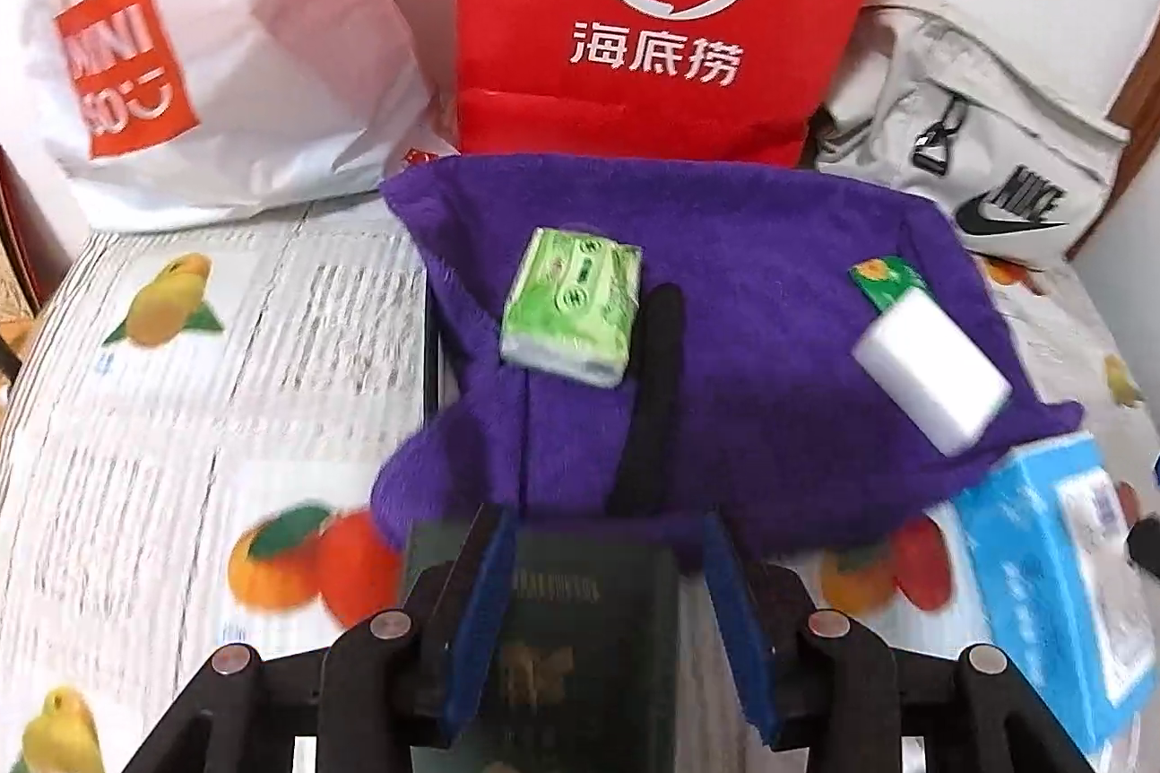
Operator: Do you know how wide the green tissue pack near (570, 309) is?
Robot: Around 5.4 cm across.
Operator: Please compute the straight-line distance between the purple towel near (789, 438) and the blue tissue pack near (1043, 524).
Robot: Around 13.2 cm.
